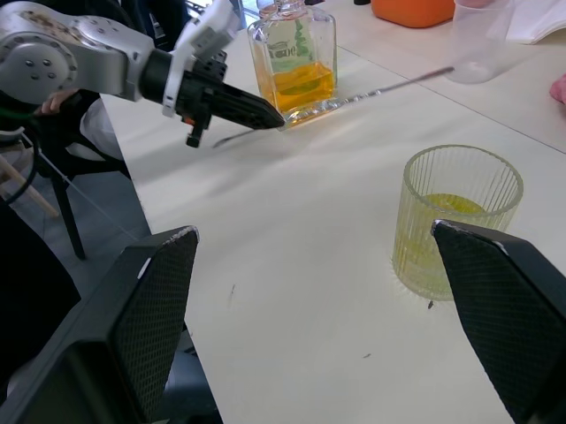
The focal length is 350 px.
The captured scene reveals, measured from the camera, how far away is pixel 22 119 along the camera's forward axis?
0.322 meters

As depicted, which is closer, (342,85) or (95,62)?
(95,62)

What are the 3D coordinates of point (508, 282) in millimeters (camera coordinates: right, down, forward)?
(47, 15, 70)

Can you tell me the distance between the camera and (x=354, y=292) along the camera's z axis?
10.57 inches

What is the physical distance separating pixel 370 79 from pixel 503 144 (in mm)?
206

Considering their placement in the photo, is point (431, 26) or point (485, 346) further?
point (431, 26)

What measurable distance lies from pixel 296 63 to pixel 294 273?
9.51 inches

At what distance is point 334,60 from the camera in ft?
1.340

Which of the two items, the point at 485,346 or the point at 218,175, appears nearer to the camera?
the point at 485,346

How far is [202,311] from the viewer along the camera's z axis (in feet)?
0.897

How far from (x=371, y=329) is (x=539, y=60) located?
46.4cm

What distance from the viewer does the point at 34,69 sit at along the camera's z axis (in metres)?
0.275

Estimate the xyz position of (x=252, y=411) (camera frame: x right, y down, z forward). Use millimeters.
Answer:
(-18, 128, 219)

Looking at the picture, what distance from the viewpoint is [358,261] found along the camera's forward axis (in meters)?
0.287

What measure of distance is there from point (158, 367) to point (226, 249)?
0.242 m

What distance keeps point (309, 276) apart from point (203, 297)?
8.7 cm

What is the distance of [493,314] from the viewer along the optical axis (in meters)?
0.076

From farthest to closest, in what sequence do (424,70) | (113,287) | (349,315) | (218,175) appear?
(424,70) → (218,175) → (349,315) → (113,287)

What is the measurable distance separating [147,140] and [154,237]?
0.415 metres

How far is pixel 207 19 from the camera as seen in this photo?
294 millimetres

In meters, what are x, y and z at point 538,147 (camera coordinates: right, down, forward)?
(0.262, -0.063, 0.349)

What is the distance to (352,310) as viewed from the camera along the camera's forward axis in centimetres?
25.8

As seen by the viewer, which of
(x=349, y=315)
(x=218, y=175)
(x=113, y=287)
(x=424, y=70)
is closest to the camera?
(x=113, y=287)
